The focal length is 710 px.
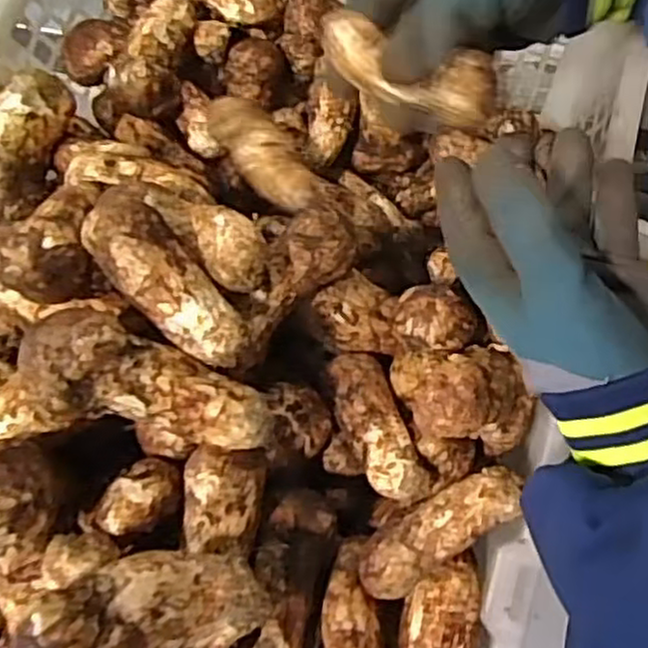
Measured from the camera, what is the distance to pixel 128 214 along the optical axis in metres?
0.297

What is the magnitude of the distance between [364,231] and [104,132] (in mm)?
166

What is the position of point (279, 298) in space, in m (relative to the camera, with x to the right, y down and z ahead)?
(-0.017, -0.013, 0.331)

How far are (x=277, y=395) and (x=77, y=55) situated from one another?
0.780ft

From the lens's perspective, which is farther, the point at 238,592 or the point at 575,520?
the point at 238,592

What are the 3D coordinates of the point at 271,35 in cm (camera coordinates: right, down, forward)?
(-3.2, -19.1, 46.5)

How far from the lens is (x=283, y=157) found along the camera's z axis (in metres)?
0.396

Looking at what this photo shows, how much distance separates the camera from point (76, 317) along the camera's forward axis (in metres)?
0.286

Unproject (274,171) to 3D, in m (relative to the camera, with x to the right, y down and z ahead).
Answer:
(-0.024, -0.085, 0.394)

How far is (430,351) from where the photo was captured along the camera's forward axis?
34.3 centimetres

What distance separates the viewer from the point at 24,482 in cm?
29.1

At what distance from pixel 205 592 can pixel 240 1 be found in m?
0.325

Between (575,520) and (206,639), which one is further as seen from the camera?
(206,639)

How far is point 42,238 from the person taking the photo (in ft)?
0.997

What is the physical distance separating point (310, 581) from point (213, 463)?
0.239ft

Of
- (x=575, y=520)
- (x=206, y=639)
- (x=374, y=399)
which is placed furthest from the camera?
(x=374, y=399)

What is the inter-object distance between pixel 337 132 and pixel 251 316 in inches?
6.78

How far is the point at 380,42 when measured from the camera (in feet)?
1.020

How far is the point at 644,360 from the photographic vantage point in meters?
0.259

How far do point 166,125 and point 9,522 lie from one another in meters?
0.245

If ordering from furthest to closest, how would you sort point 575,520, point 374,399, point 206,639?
point 374,399 > point 206,639 > point 575,520

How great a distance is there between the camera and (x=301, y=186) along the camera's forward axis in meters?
0.385
